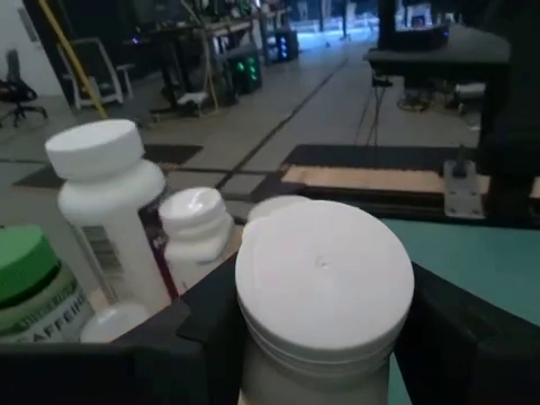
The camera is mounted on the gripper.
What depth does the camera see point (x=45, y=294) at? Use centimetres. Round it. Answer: approximately 19 cm
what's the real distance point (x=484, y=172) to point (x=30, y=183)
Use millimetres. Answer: approximately 3391 mm
